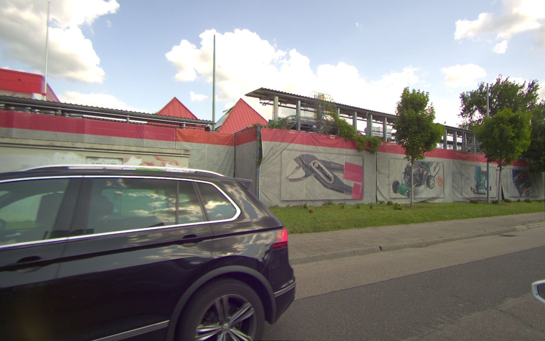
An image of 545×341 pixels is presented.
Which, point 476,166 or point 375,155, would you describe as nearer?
point 375,155

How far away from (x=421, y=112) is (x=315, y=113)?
20.0ft

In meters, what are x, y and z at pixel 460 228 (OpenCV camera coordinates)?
(6.99, 2.02, 10.49)

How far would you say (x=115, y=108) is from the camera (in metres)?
13.8

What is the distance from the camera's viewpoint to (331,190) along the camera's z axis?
53.8ft

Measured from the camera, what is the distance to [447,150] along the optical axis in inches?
880

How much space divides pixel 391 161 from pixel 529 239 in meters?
11.1

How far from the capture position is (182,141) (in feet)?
50.3

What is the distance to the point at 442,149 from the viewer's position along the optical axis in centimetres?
2200

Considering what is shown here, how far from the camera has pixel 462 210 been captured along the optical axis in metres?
14.9

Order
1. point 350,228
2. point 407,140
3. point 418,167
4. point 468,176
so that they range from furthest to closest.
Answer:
point 468,176
point 418,167
point 407,140
point 350,228

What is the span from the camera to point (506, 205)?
19.1 metres

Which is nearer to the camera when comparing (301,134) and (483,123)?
(301,134)

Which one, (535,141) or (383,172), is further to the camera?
(535,141)

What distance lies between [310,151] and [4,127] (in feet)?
45.8

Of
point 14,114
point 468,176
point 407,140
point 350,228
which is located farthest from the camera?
point 468,176

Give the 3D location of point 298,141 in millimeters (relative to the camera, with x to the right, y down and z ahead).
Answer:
(1291, -1632, 15276)

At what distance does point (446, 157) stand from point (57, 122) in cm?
2550

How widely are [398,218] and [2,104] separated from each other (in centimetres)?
1732

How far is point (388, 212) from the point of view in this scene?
1316cm

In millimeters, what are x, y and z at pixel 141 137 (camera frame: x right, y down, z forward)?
(-6796, -1699, 14309)

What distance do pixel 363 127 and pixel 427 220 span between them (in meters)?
9.97

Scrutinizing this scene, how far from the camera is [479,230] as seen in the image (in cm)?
1024
